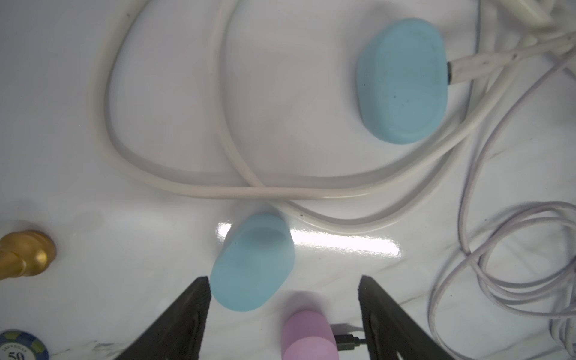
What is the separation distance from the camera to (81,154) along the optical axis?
0.122 m

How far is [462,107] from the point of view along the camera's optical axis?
0.128 metres

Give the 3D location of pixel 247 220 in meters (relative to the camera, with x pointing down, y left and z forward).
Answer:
(0.028, 0.025, 0.134)

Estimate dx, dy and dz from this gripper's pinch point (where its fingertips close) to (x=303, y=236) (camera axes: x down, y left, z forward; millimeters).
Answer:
(-10, -12, 47)

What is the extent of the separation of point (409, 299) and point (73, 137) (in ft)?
0.832

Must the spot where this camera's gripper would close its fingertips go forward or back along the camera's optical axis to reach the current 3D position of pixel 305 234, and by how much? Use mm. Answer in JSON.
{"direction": "forward", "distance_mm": 47}

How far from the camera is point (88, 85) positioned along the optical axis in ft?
0.373

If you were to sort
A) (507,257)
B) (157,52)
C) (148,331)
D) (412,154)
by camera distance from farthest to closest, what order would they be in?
1. (507,257)
2. (412,154)
3. (157,52)
4. (148,331)

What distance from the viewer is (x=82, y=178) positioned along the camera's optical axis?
0.125 m

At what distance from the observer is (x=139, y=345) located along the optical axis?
0.195 ft

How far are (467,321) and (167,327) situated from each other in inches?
8.95

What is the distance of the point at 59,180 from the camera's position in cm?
12.5

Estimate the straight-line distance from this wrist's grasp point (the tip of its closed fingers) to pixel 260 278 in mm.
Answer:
28

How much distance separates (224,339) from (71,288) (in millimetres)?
114

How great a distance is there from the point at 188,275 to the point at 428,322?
194 mm

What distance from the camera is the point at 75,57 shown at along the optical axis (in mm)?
110

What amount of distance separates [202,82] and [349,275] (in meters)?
0.159

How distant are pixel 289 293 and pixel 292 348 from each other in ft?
0.101

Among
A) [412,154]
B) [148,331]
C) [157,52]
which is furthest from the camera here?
[412,154]

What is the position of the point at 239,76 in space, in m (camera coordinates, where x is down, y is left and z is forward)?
(-0.053, 0.026, 0.117)

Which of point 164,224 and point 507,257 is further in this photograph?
point 507,257

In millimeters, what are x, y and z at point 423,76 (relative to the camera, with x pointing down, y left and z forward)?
(-45, -67, 98)

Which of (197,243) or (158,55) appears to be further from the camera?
(197,243)

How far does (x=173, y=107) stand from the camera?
0.119 m

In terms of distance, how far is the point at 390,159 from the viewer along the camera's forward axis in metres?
0.132

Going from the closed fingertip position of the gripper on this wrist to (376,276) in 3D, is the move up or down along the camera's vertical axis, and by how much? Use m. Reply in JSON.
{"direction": "down", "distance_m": 0.022}
